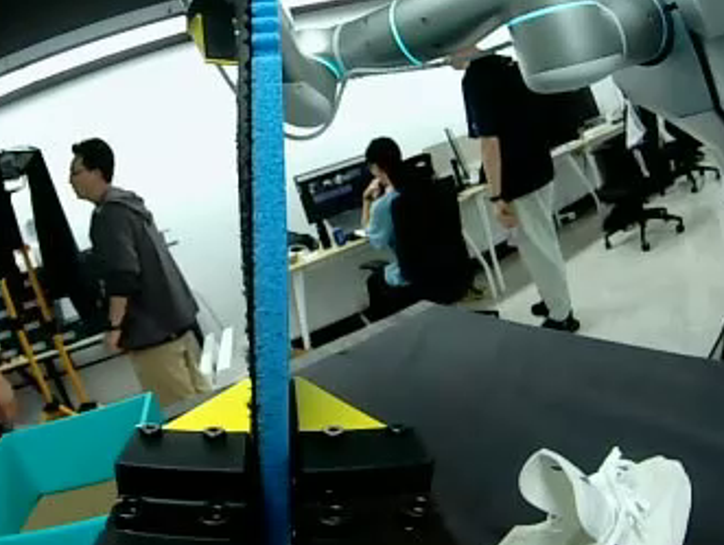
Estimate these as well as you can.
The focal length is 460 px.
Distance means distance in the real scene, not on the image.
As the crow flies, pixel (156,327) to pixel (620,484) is 167.5 centimetres.
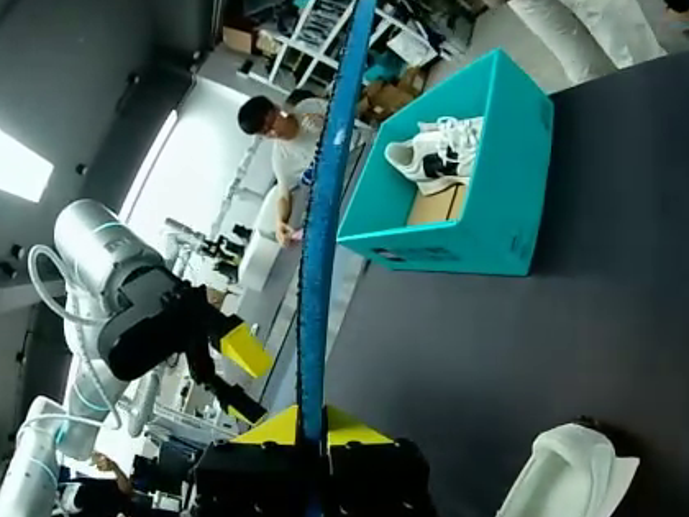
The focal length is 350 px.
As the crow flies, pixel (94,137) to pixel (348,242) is 472.4 centimetres.
